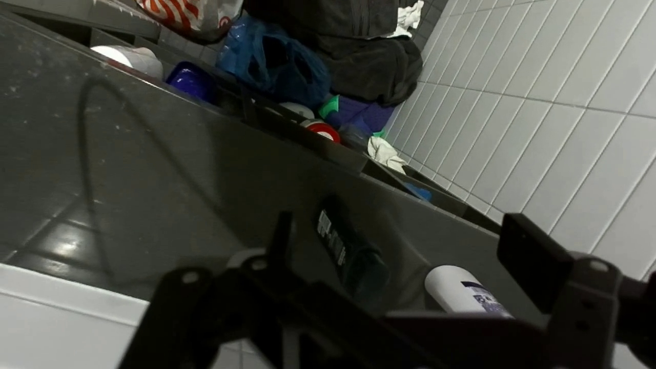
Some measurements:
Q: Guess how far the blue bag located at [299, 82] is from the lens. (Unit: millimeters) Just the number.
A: 1034
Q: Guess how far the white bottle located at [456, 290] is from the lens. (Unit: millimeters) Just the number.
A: 423
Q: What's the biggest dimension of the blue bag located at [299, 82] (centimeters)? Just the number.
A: 33.7
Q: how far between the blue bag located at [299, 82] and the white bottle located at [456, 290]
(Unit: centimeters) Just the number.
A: 76.4
